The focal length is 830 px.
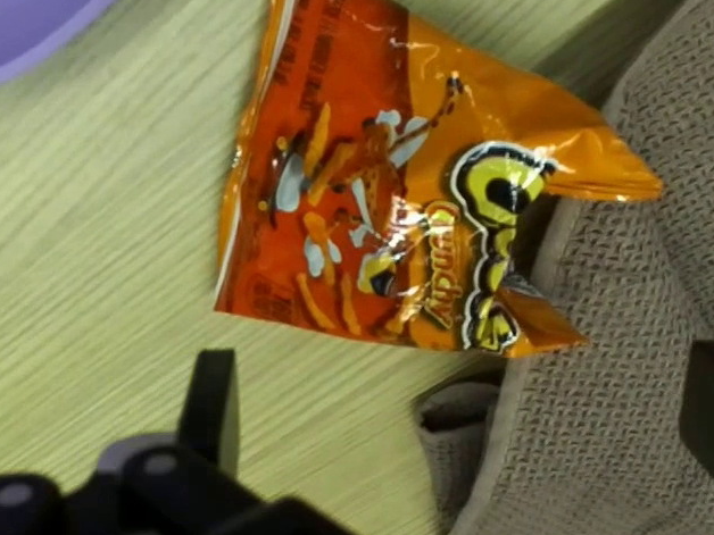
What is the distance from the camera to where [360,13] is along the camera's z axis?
0.237m

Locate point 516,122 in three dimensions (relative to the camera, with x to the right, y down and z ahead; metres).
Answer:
(0.044, -0.041, 0.238)

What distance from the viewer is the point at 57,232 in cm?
27.3

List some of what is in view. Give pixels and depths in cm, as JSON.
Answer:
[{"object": "orange bag", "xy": [405, 187], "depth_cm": 24.3}]

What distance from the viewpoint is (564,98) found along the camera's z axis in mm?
245

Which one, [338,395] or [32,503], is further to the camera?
[338,395]

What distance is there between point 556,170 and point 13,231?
0.568 feet

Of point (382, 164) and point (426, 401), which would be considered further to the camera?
point (426, 401)

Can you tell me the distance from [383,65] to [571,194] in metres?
0.069

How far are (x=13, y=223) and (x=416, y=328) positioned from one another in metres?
0.136

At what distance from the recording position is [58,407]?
1.037ft

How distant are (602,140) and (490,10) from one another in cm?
5.2

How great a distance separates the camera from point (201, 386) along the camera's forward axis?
13.9 centimetres

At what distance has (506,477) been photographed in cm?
30.2

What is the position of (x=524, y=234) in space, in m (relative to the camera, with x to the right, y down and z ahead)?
(0.058, -0.011, 0.297)

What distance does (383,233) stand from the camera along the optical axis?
0.249m

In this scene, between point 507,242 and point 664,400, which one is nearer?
point 507,242

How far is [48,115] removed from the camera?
0.250 metres
